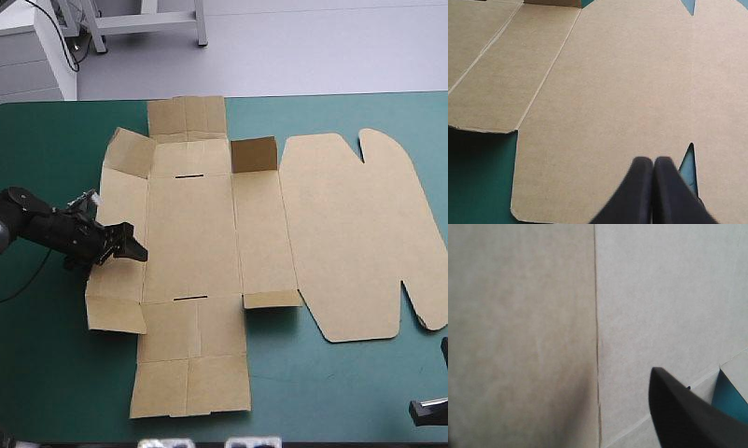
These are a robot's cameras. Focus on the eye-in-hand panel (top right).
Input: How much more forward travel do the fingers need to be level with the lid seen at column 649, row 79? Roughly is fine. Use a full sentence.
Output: Along where the gripper points, the separation between its tips and the lid seen at column 649, row 79 is 12 inches.
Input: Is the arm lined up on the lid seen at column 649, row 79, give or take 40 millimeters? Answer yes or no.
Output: No
